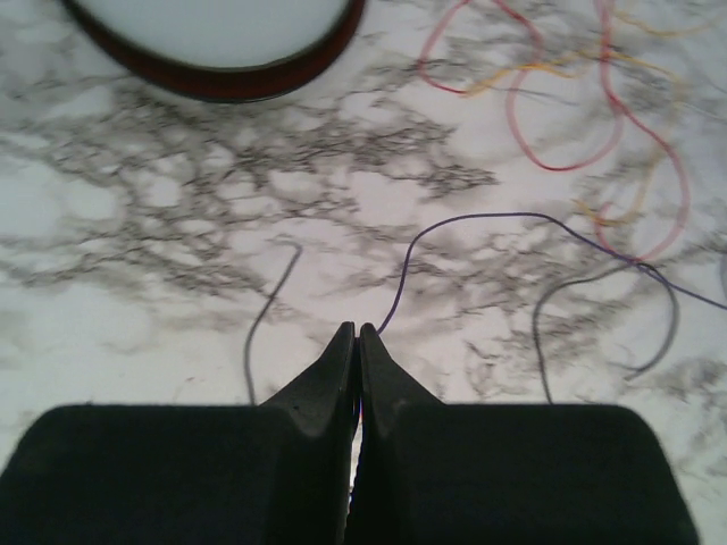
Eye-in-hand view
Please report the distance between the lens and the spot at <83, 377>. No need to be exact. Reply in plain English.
Maybe 284 mm.
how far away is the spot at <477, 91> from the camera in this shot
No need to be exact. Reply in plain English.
Roughly 362 mm.
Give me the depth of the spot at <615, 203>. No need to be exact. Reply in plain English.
Somewhere near 396 mm.
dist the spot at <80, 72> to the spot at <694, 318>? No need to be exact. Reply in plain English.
Roughly 545 mm in a straight line.
